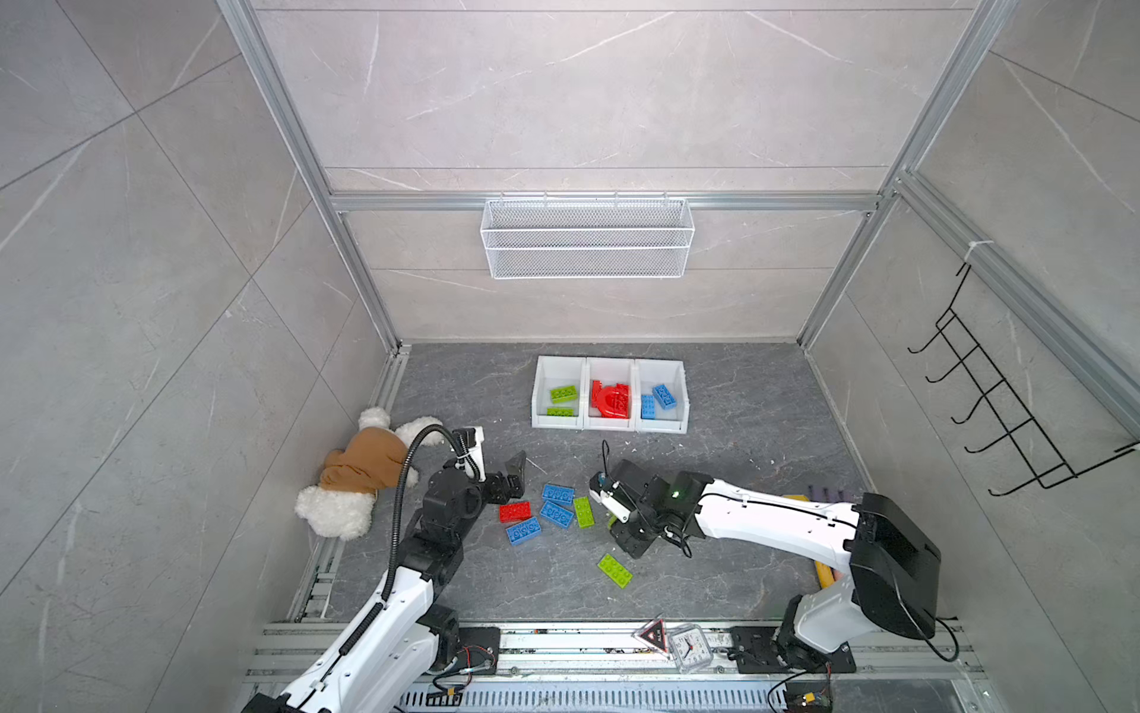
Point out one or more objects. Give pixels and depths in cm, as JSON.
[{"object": "green lego brick", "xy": [616, 572], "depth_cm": 83.2}, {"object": "green lego brick", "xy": [560, 394], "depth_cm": 108.6}, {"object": "red lego brick", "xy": [509, 512], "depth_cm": 89.4}, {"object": "blue lego brick", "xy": [648, 404], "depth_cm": 107.3}, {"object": "blue lego brick", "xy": [553, 513], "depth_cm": 89.9}, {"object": "black wire hook rack", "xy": [1051, 468], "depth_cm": 58.9}]
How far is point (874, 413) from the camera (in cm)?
100.2
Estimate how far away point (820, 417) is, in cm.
107.9
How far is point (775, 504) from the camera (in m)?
0.517
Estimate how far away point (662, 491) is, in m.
0.650
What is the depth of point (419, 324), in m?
1.223
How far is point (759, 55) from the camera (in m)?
0.753
